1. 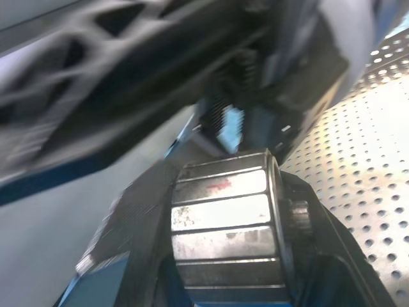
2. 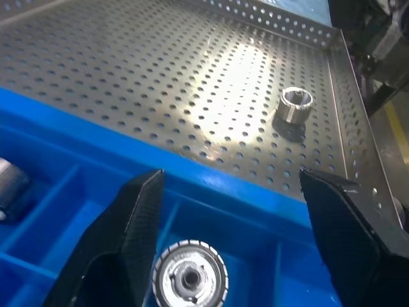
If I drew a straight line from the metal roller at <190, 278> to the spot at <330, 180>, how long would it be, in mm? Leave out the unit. 85
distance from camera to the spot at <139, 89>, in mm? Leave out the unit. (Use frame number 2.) 250
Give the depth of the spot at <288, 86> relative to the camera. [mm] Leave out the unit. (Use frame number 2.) 338
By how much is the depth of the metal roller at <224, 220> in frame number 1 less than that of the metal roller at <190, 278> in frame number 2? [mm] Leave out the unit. 60
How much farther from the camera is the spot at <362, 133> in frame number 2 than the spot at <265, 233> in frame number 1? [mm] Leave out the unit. 196
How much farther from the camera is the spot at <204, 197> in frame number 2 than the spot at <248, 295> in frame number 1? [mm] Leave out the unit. 69
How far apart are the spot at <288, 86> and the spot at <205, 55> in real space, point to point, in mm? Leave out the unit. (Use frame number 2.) 120
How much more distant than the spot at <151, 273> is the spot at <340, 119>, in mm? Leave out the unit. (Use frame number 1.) 303
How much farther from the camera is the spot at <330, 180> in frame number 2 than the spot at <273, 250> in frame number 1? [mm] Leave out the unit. 23
